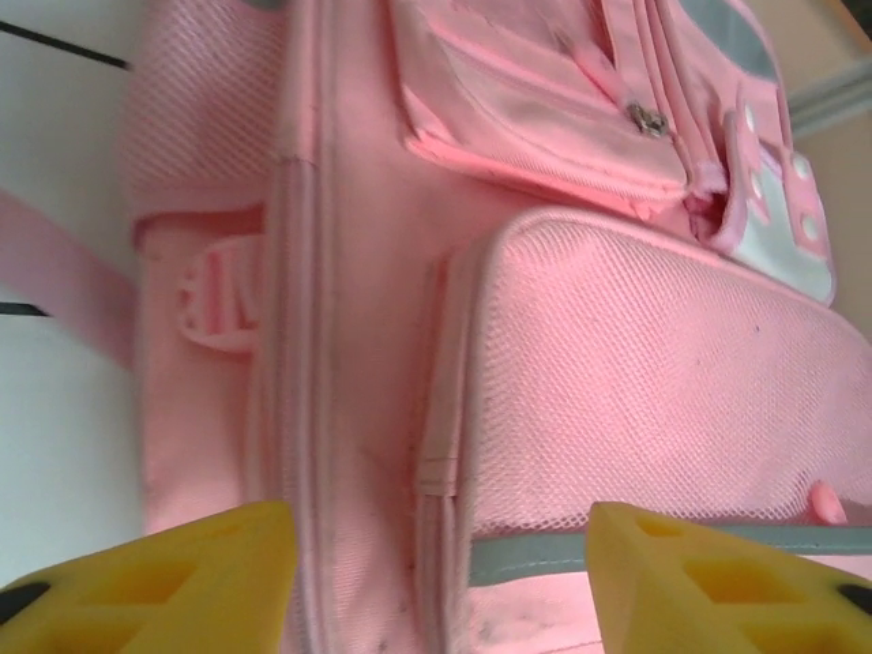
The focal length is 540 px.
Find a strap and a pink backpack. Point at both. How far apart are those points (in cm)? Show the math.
Strap: at (47, 269), depth ≈ 18.0 cm
Pink backpack: at (488, 266), depth ≈ 13.3 cm
Offset across the image ≈ 14.4 cm
Depth offset = 18.0 - 13.3 = 4.7 cm
Straight-line distance = √(offset across the image² + depth offset²) = √(14.4² + 4.7²) = 15.1 cm
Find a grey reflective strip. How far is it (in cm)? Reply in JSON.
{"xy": [512, 557], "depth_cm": 12.2}
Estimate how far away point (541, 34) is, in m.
0.188
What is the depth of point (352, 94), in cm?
14.3
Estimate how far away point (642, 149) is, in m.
0.182
